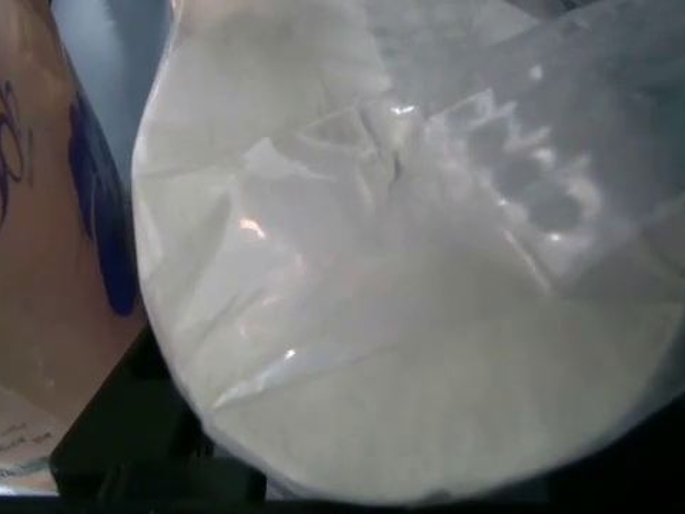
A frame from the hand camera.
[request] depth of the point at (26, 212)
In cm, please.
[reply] 11.4
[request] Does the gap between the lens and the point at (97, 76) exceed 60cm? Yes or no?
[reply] no
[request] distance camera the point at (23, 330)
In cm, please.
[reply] 11.6
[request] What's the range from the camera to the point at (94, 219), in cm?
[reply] 15.2
